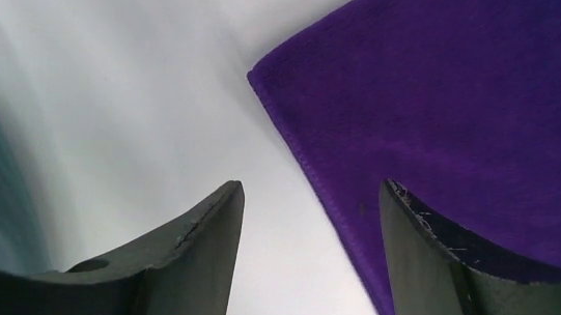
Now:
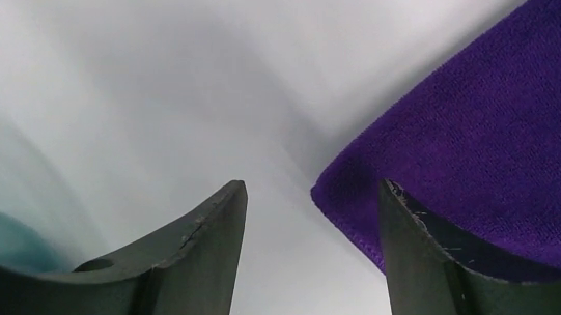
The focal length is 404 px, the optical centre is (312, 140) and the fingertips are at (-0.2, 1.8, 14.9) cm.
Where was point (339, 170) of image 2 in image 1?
[273, 64]
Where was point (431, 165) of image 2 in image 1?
[353, 70]
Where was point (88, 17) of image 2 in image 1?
out of view
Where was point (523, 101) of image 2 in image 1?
[433, 30]
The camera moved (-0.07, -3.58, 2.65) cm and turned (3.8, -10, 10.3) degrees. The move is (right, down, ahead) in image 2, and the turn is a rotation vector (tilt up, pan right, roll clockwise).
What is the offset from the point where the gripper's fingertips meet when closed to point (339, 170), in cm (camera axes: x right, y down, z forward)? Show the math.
In image 1: (273, 64)
Lens distortion: small
With the camera's turn undone = (273, 64) rotated by (-3.8, 10, -10.3) degrees = (333, 93)
Parallax in y = 93 - 170 = -77 px
Pixels from centre = 93 - 140 = -47 px
Depth = (focal length * move down - pixels from centre * move ahead) / parallax = (404 * (-3.58) - (-47) * 2.65) / (-77) = (-1446.32 - (-124.55)) / (-77) = -1321.77 / (-77) = 17.2 cm
Right of the camera = (x - centre x) * depth / focal length = (339 - 312) * 17.2 / 404 = 1.1 cm
Down from the camera = (y - centre y) * depth / focal length = (170 - 140) * 17.2 / 404 = 1.3 cm
Offset = (right, down, depth) - fingertips = (1.1, 1.3, 17.2) - (-0.2, 1.8, 14.9) = (1.3, -0.5, 2.3) cm
Between the fingers? no
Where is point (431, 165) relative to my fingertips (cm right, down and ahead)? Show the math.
In image 1: (353, 70)
Lens distortion: small
With the camera's turn undone = (353, 70) rotated by (-3.8, 10, -10.3) degrees = (414, 83)
Parallax in y = 83 - 165 = -82 px
Pixels from centre = 83 - 140 = -57 px
Depth = (focal length * move down - pixels from centre * move ahead) / parallax = (404 * (-3.58) - (-57) * 2.65) / (-82) = (-1446.32 - (-151.05)) / (-82) = -1295.27 / (-82) = 15.8 cm
Right of the camera = (x - centre x) * depth / focal length = (431 - 312) * 15.8 / 404 = 4.7 cm
Down from the camera = (y - centre y) * depth / focal length = (165 - 140) * 15.8 / 404 = 1.0 cm
Offset = (right, down, depth) - fingertips = (4.7, 1.0, 15.8) - (-0.2, 1.8, 14.9) = (4.9, -0.8, 0.9) cm
Between the fingers? maybe
